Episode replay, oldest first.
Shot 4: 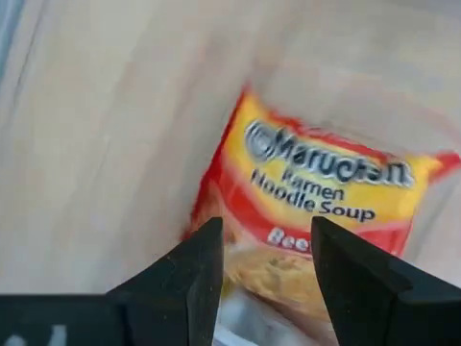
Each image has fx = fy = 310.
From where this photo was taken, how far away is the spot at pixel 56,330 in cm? About 3.6 centimeters.
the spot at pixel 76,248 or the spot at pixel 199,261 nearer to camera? The spot at pixel 199,261.
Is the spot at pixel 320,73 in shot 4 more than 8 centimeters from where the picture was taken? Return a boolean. True
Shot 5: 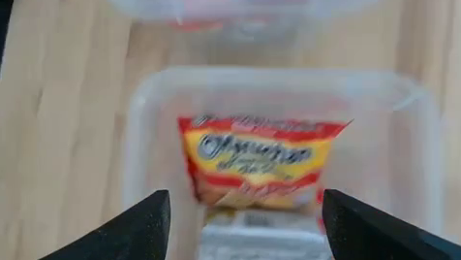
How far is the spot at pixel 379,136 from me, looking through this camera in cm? About 33.0 centimeters.
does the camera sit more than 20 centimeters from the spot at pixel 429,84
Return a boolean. True
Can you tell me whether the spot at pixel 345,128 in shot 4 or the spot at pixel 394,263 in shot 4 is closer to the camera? The spot at pixel 394,263 in shot 4.
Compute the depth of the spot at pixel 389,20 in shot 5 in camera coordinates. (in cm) About 34.7 centimeters.
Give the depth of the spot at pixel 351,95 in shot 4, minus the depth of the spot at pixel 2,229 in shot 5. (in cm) -13.5 centimeters.
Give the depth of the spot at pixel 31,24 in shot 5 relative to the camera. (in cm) About 36.1 centimeters.
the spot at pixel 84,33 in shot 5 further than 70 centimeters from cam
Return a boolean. False
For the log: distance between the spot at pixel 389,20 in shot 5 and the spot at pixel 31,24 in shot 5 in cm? About 40.0 centimeters.
